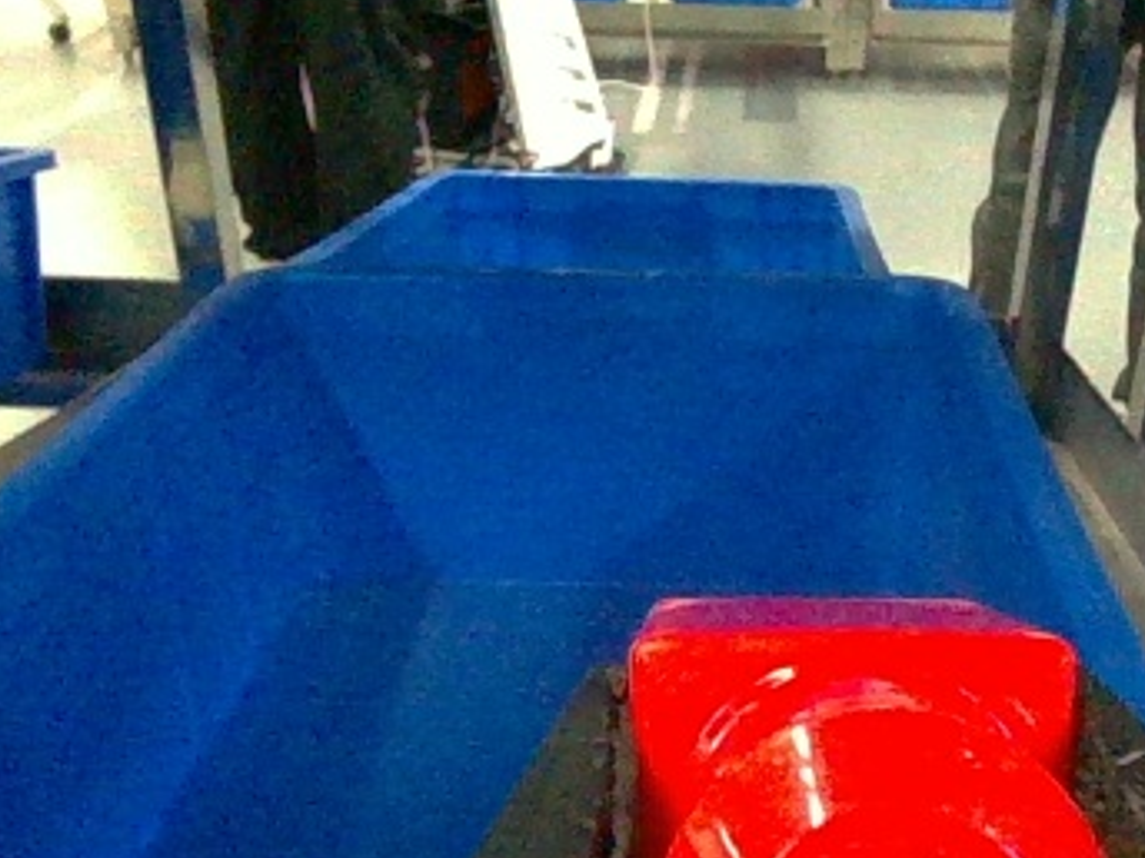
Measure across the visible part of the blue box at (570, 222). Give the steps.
Physical size ≈ 35.2 cm
Edges: (361, 220), (867, 225)
Apparent size = sqrt((867 - 361)^2 + (225 - 220)^2) = 506 px
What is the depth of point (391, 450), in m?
0.649
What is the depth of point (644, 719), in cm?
8.7
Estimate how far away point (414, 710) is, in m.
0.577
